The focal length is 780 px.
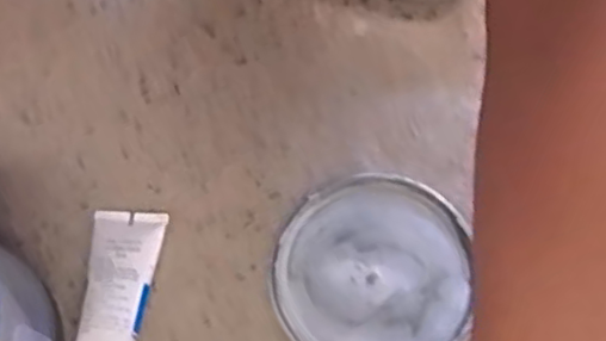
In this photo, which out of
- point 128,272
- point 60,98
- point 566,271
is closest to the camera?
point 566,271

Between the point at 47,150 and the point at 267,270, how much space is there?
188 millimetres

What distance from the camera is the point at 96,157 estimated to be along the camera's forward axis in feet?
1.865

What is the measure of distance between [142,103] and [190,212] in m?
0.093

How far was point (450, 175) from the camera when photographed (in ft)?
1.899

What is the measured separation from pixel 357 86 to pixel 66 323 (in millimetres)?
275

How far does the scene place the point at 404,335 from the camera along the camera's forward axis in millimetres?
528

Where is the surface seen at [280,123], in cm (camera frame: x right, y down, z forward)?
(-1.7, -3.5, 58.7)

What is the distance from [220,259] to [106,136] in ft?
0.416

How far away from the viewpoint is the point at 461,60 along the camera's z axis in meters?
0.614

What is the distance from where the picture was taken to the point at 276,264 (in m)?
0.550

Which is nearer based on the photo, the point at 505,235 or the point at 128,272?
the point at 505,235

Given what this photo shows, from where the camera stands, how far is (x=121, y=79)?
1.930 ft

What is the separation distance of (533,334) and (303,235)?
0.955 feet

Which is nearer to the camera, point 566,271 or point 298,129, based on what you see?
point 566,271

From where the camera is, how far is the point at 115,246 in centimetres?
53.4

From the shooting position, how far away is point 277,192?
1.866 ft

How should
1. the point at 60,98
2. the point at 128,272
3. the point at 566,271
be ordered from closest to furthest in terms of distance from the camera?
the point at 566,271 → the point at 128,272 → the point at 60,98

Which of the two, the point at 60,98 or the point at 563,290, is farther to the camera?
the point at 60,98

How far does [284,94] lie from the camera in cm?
59.3

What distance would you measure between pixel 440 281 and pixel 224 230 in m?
0.154

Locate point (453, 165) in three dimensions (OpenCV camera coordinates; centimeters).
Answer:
(10.9, -0.4, 58.2)

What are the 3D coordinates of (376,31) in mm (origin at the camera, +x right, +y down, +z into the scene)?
(56, -107, 613)
